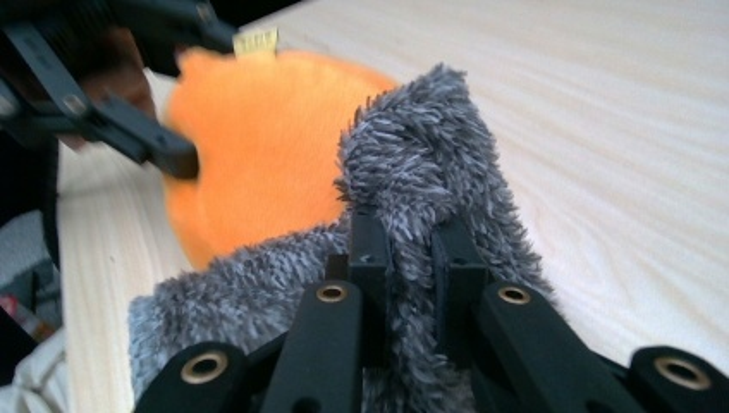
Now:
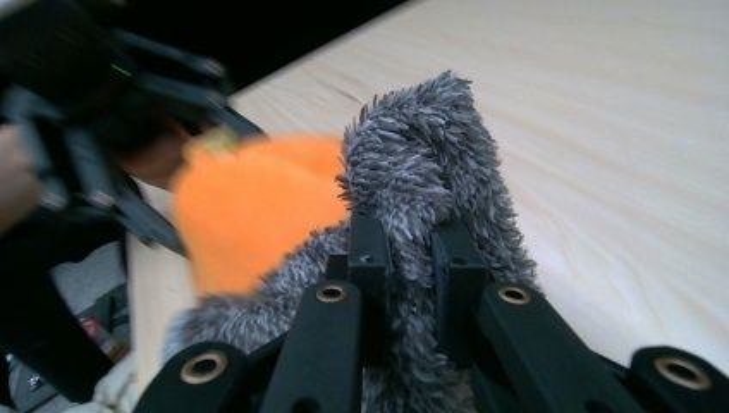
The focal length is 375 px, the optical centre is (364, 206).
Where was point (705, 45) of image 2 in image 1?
[667, 36]
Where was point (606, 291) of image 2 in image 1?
[581, 267]
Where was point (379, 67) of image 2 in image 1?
[347, 33]
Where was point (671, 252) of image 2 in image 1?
[641, 229]
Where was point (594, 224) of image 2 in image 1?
[568, 201]
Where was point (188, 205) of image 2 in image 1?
moved
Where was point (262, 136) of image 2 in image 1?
moved
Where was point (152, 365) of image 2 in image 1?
[86, 344]
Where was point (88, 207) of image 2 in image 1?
moved
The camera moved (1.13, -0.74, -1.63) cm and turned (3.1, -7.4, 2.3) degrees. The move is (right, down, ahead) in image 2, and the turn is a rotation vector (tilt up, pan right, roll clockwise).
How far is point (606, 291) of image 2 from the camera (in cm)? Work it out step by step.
Match in image 1: (581, 267)
Lens distortion: small
Without the rotation = (581, 267) rotated by (-3.1, 7.4, -2.3) degrees = (657, 284)
Disparity in x = 657 - 606 = 51 px
Pixels from centre = 657 - 364 = 293 px
Depth = (focal length · move right - pixels from centre · move ahead) / disparity = (375 · 1.13 - 293 · (-1.63)) / 51 = (423.75 - (-477.59)) / 51 = 901.34 / 51 = 17.7 cm
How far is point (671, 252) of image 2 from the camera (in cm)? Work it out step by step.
Match in image 1: (641, 229)
Lens distortion: small
Without the rotation = (641, 229) rotated by (-3.1, 7.4, -2.3) degrees = (727, 240)
Disparity in x = 727 - 671 = 56 px
Pixels from centre = 727 - 364 = 363 px
Depth = (focal length · move right - pixels from centre · move ahead) / disparity = (375 · 1.13 - 363 · (-1.63)) / 56 = (423.75 - (-591.69)) / 56 = 1015.44 / 56 = 18.1 cm
